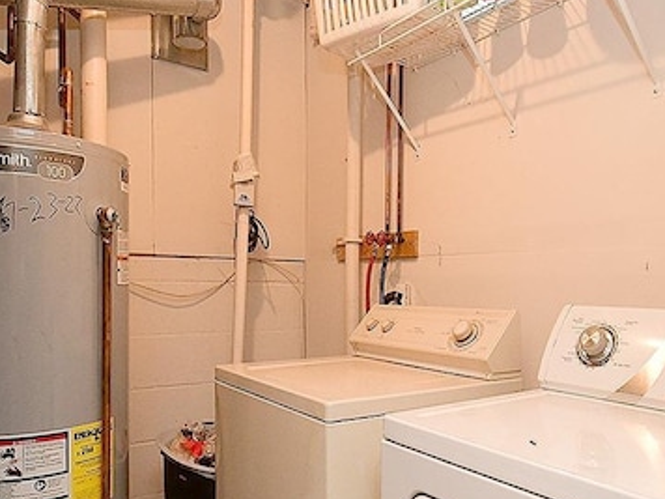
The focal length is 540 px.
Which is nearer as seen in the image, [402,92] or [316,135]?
[402,92]

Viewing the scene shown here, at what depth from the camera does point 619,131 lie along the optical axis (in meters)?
1.38

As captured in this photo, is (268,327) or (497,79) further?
(268,327)

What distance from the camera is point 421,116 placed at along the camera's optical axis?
2.00 meters

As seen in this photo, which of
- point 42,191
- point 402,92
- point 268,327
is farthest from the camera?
point 268,327

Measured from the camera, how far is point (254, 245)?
94.6 inches

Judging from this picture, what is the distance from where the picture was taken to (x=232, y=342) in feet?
7.67

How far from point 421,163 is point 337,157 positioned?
52 centimetres

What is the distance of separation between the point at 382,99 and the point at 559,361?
131 cm

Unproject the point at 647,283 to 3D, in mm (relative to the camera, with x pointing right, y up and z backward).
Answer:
(757, -84, -1297)

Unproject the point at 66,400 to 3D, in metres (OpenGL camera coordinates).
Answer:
(-0.66, -0.38, -1.34)

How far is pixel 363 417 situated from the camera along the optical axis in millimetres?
1123

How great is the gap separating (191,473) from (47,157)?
1.03 m

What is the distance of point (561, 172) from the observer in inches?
59.3

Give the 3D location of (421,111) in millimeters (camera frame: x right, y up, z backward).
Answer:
(322, 495, -2004)

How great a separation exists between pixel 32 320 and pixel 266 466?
2.18 feet

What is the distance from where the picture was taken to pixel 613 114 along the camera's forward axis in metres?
1.40

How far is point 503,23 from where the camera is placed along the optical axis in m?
1.67

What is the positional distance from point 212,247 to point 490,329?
4.39ft

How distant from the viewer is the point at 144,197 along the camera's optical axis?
2.23 m

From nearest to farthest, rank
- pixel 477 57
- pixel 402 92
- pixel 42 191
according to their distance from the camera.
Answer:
pixel 42 191
pixel 477 57
pixel 402 92

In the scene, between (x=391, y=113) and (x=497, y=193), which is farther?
(x=391, y=113)

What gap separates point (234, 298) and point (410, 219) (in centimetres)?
86
